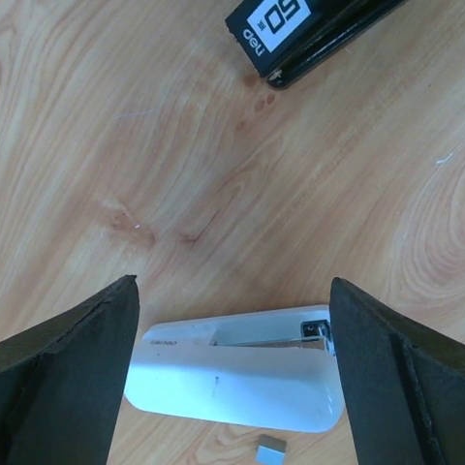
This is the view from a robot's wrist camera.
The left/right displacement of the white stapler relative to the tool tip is 0.1 cm right.
